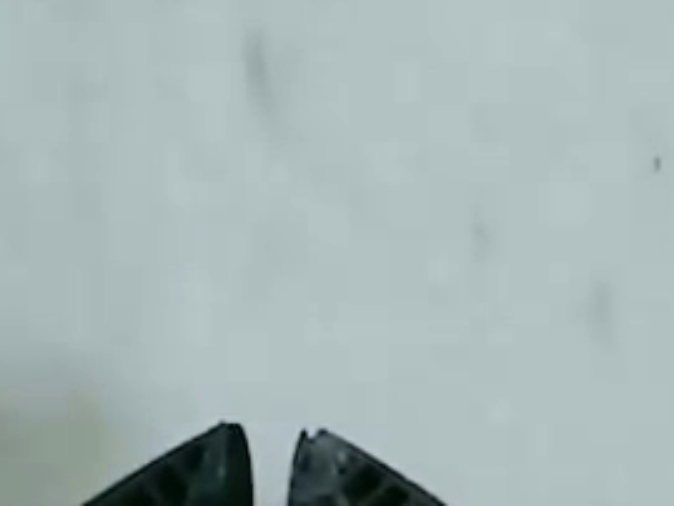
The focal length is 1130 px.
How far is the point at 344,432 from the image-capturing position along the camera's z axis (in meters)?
0.157

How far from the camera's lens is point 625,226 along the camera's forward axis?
0.181 m

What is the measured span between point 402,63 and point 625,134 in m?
0.039

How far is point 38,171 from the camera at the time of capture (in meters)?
0.149

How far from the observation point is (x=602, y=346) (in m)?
0.175

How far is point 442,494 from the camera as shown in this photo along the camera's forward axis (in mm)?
161

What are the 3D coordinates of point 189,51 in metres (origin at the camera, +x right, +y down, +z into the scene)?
(-0.021, -0.028, 0.160)

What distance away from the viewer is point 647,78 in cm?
18.8

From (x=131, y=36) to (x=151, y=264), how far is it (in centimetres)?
3.2

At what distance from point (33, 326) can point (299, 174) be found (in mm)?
43

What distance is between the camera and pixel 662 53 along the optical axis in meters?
0.190

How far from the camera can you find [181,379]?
150 mm

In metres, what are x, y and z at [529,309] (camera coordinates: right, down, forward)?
(0.029, 0.009, 0.172)

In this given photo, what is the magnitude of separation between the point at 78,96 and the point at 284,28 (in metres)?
0.032

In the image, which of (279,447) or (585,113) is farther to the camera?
(585,113)

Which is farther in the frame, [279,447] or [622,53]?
[622,53]

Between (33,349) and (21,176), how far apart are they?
0.023 metres

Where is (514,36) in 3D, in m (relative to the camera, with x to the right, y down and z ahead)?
(0.028, -0.034, 0.181)

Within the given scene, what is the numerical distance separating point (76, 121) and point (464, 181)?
0.058 metres

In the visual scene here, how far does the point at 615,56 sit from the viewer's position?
187 millimetres
